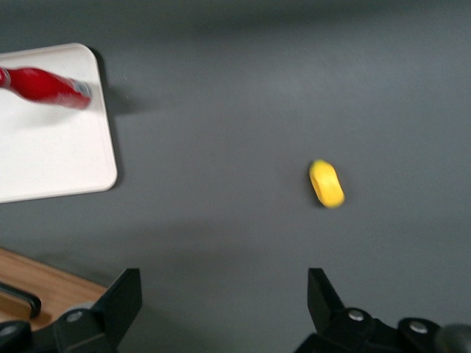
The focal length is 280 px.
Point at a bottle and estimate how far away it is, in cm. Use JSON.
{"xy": [40, 86], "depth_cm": 40.2}
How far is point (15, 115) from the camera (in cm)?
52.8
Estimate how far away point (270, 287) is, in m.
0.558
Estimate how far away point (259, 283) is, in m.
0.557
